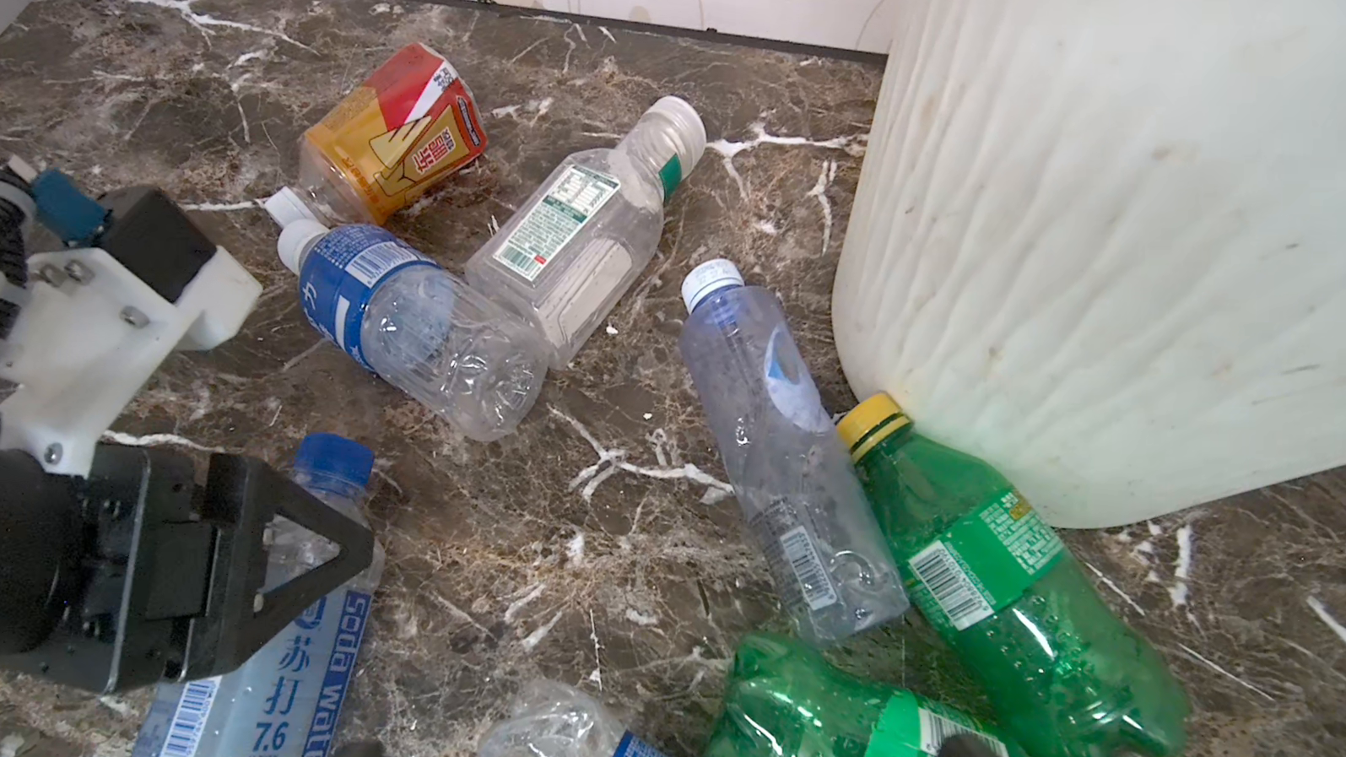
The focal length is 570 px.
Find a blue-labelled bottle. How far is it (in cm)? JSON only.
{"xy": [411, 321], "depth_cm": 27.0}
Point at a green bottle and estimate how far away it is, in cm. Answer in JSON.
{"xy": [1086, 694], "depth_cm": 20.6}
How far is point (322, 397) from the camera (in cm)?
32.7
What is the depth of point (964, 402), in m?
0.228
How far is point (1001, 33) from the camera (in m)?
0.140
